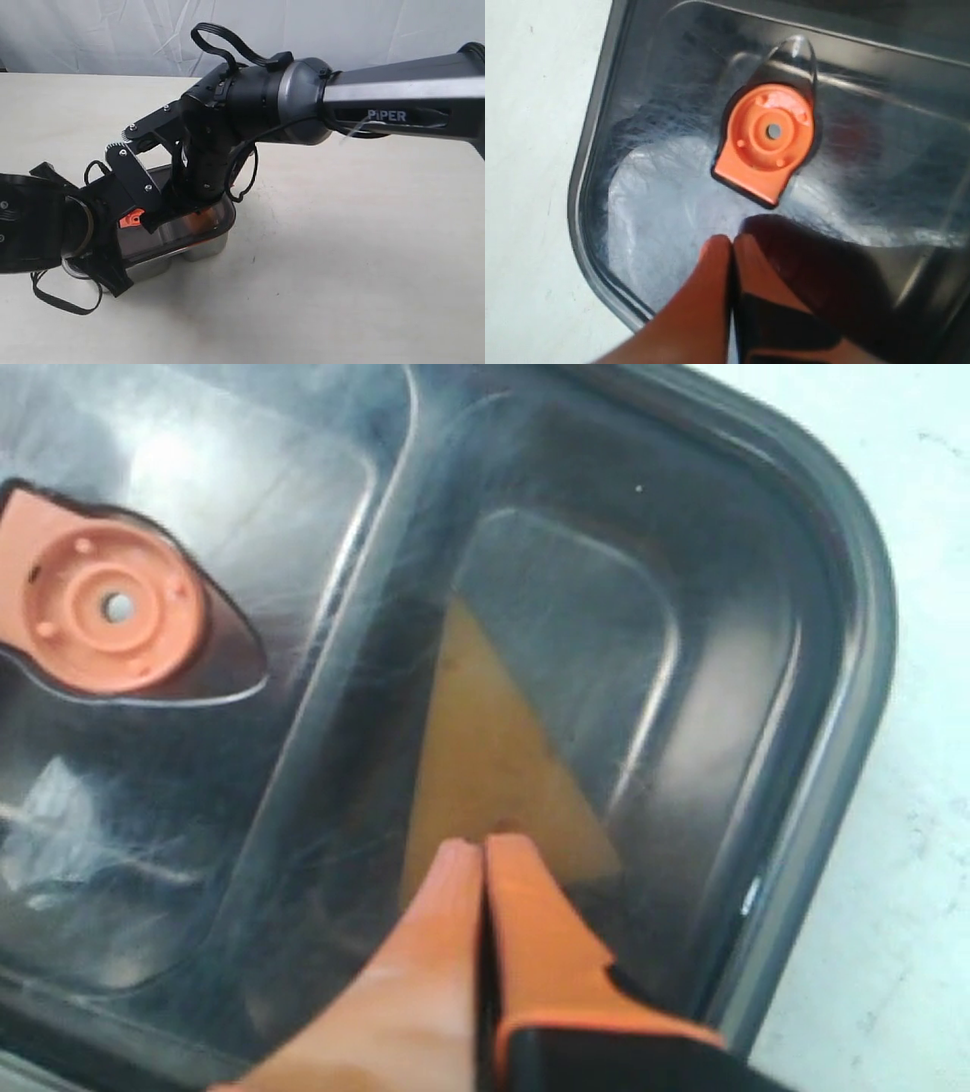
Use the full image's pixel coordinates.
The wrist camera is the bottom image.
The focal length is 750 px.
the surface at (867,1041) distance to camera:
17.8 centimeters.
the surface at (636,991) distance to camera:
7.6 centimeters.
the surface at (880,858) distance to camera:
17.6 centimeters.
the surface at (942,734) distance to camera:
17.5 centimeters.
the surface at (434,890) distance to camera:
9.8 centimeters.
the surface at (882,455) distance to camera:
17.1 centimeters.
